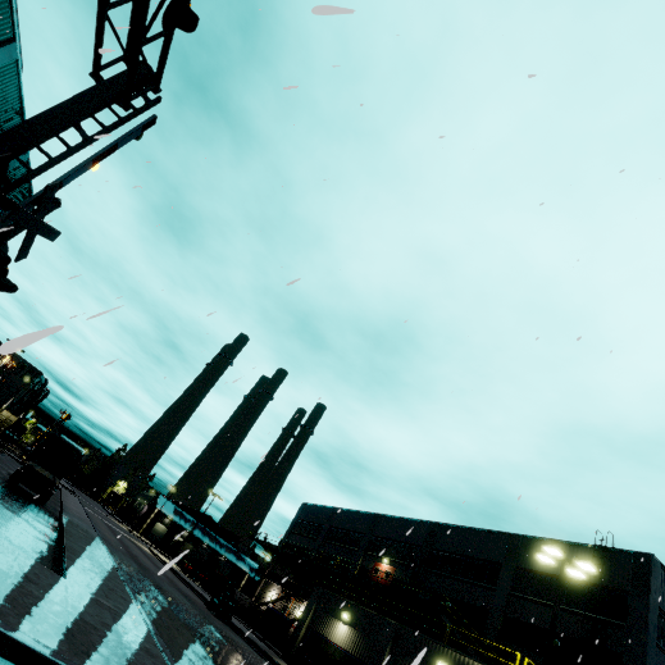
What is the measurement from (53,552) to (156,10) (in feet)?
54.5

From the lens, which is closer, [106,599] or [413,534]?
[106,599]

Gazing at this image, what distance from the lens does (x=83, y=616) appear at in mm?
7536

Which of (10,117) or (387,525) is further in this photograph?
(387,525)

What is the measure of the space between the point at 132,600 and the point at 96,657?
741 centimetres

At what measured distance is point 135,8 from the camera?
8.03m

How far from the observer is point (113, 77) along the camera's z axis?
28.2ft

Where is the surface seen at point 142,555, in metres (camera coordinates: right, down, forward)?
(-18.07, 21.21, 37.16)

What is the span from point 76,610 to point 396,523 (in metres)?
37.5

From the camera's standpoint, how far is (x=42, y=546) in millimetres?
13770

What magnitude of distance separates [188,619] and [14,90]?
28211mm

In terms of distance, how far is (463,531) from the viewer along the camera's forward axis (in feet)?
113

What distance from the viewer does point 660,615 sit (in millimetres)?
23266

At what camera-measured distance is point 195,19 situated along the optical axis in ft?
23.7

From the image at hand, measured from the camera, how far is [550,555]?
62.0 feet

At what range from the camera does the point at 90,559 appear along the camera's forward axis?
46.4 ft

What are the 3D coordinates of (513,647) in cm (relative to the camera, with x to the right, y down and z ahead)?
(1117, 1973, 2553)

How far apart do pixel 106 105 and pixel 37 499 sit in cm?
2616

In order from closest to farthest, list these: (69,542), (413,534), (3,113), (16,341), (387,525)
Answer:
(16,341) → (69,542) → (3,113) → (413,534) → (387,525)

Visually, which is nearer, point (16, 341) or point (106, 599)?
point (16, 341)

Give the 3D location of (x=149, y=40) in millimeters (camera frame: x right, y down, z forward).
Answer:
(-3465, -5453, 7709)

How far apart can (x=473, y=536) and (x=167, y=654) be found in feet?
99.1

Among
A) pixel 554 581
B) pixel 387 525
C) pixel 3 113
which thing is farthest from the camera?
pixel 387 525
